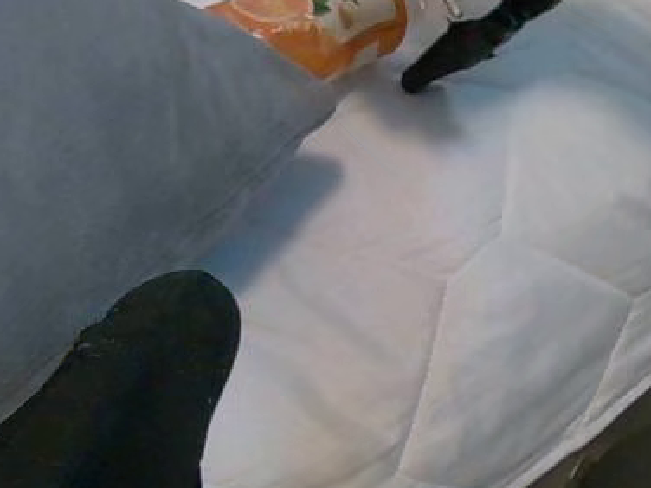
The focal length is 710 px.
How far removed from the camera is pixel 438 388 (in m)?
0.30

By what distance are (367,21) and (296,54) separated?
0.137 ft

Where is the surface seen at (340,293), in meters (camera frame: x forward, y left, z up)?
(0.299, -0.007, -0.021)

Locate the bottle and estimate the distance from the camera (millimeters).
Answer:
(315, 12), 300 millimeters

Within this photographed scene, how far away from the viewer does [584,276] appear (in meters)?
0.33

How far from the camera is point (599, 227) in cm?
33.4

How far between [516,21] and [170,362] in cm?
26.9

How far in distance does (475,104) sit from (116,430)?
302 millimetres

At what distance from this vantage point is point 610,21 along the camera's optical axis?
374mm

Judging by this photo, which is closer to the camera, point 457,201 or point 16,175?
point 16,175

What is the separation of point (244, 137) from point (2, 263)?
8.6 cm

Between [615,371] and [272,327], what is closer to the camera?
[272,327]

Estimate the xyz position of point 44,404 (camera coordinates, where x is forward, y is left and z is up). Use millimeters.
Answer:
(70, 27, -15)

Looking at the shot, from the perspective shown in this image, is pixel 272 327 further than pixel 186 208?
Yes

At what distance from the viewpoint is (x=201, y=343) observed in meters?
0.09

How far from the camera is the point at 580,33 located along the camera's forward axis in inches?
14.54

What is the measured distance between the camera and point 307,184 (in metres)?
0.32

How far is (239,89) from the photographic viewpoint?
240 millimetres
